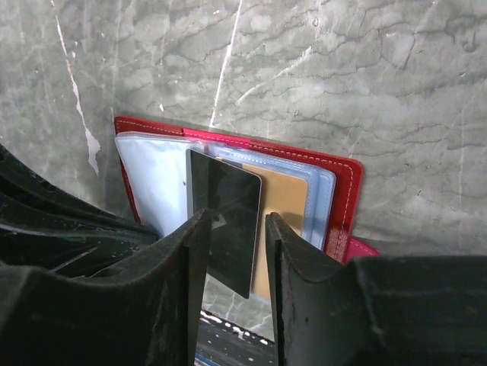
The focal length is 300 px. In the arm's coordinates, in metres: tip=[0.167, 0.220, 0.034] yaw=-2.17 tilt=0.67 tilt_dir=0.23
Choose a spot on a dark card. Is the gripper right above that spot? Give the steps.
Dark card: pixel (224, 221)
Going straight down, the gripper lands at: (254, 204)
Error right in the picture ≈ -0.021 m
Error up in the picture ≈ -0.018 m
Picture right, in the arm's axes = (cos(yaw), sin(yaw)) = (cos(-2.17), sin(-2.17)) = (-0.564, -0.826)
Picture up, in the arm's axes = (-sin(yaw), cos(yaw)) = (0.826, -0.564)
Move = error right × picture right + error up × picture up = -0.021 × (-0.564, -0.826) + (-0.018) × (0.826, -0.564) = (-0.003, 0.027) m
New position = tip + move = (0.167, 0.220) + (-0.003, 0.027) = (0.164, 0.247) m
Length of the move = √((-0.003)² + 0.027²) = 0.027 m
Lined up (within 0.02 m)? 0.027 ≥ 0.02, so no
